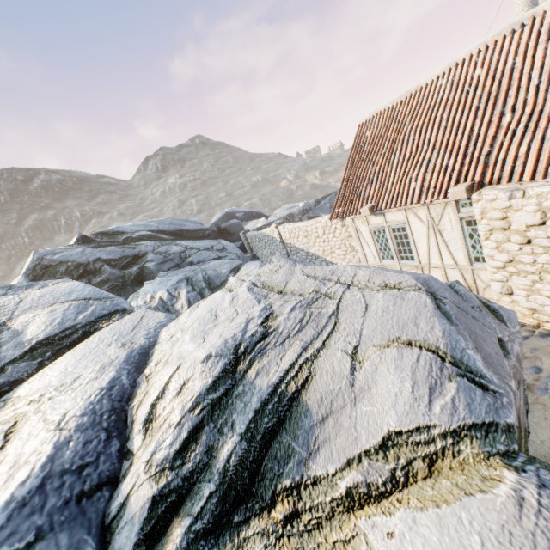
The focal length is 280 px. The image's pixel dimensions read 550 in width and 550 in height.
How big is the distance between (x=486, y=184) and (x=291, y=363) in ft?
19.3

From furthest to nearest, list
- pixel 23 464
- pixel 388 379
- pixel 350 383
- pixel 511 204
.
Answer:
pixel 511 204 → pixel 23 464 → pixel 350 383 → pixel 388 379

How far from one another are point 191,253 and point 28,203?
283ft

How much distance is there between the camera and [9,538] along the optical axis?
255 centimetres

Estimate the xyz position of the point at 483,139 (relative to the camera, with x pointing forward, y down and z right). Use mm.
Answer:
(6285, -3093, 4763)

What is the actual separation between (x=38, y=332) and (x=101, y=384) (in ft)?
14.9

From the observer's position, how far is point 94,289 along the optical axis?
31.3 ft

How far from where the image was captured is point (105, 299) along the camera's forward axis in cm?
872

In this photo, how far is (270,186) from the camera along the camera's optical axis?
251ft

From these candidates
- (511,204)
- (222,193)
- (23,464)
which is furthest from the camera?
(222,193)

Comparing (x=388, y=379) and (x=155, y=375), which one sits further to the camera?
(x=155, y=375)

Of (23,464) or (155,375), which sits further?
(155,375)

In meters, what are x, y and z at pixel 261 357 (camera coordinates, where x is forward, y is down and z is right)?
(3.55, 1.07, -0.17)

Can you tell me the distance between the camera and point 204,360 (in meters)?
3.74

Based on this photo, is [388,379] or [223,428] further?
[223,428]

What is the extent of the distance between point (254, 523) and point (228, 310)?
9.38 ft

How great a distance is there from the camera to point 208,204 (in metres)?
70.2

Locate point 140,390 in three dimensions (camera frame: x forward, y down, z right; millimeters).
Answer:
(4258, 1790, -2082)

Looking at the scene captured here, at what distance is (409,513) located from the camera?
195 centimetres

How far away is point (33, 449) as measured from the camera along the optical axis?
3.35m

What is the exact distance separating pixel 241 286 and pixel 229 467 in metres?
3.06

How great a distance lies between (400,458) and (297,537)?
1.06 metres

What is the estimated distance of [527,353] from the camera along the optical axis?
17.5 feet
